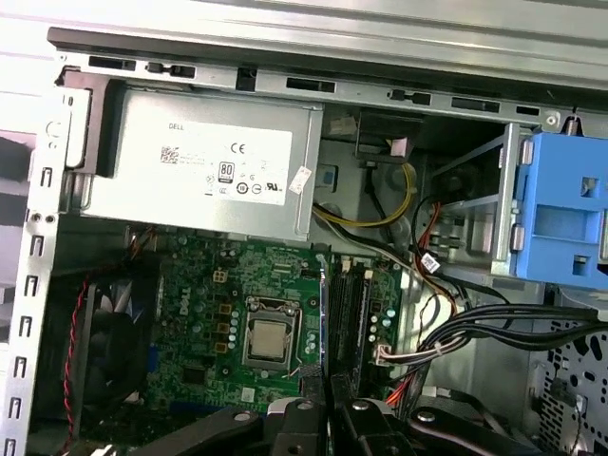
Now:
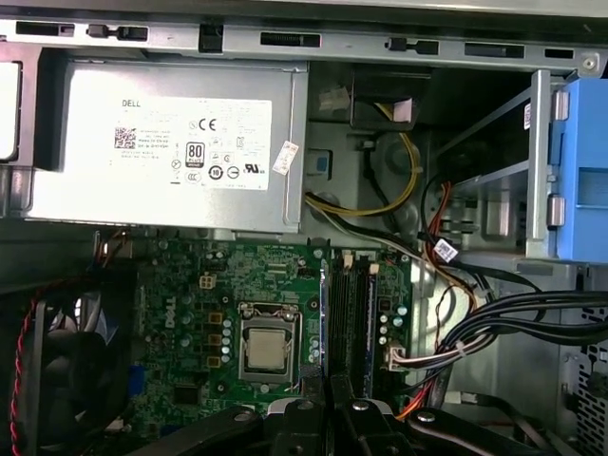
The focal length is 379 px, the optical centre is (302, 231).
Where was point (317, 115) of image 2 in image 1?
[328, 136]
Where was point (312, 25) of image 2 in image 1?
[329, 75]
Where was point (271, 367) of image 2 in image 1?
[271, 355]
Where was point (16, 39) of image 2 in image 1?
[88, 70]
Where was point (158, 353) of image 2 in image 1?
[171, 337]
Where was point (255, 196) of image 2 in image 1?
[273, 209]
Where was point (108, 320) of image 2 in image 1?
[134, 304]
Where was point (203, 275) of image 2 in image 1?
[217, 269]
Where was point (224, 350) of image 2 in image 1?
[231, 337]
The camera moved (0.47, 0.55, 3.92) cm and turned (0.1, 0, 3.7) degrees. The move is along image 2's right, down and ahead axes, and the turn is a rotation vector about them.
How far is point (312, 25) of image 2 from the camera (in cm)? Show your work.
Match in image 1: (329, 75)
Lens distortion: small
With the camera's turn undone = (329, 75) rotated by (-0.1, 0, -3.7) degrees = (319, 74)
Disparity in y = 74 - 25 = 49 px
Pixels from centre = 74 - 231 = -157 px
Depth = (focal length · move down - pixels from centre · move ahead) / disparity = (379 · 0.55 - (-157) · 3.92) / 49 = (208.45 - (-615.44)) / 49 = 823.89 / 49 = 16.8 cm
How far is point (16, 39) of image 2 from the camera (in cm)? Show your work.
Match in image 1: (88, 70)
Lens distortion: small
With the camera's turn undone = (88, 70) rotated by (-0.1, 0, -3.7) degrees = (78, 85)
Disparity in x = 78 - 16 = 62 px
Pixels from centre = 78 - 302 = -224 px
Depth = (focal length · move right - pixels from centre · move ahead) / disparity = (379 · 0.47 - (-224) · 3.92) / 62 = (178.13 - (-878.08)) / 62 = 1056.21 / 62 = 17.0 cm
